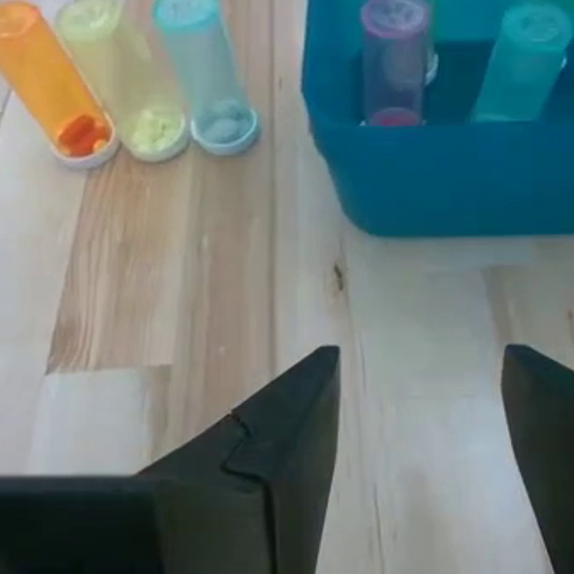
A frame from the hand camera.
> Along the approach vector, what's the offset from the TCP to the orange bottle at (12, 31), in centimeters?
10.1 cm.
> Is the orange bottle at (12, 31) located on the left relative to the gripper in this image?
Yep.
